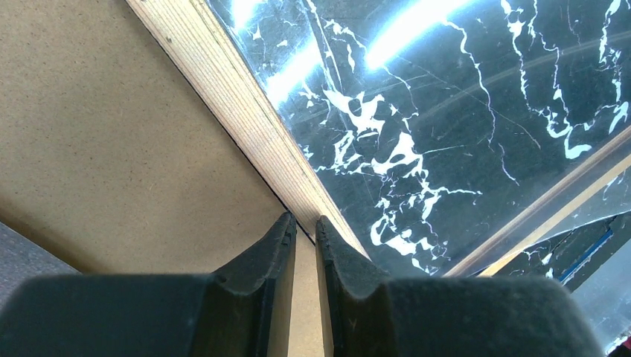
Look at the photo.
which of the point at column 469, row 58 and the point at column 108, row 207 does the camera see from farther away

point at column 469, row 58

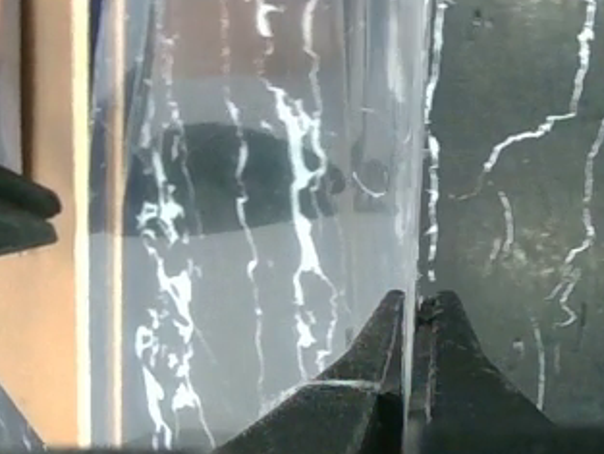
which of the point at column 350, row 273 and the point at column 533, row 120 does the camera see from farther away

point at column 350, row 273

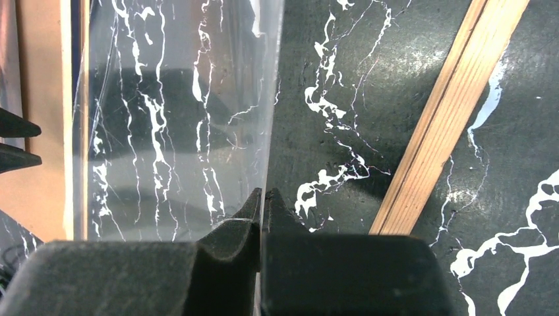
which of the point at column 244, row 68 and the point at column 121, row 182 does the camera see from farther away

point at column 121, row 182

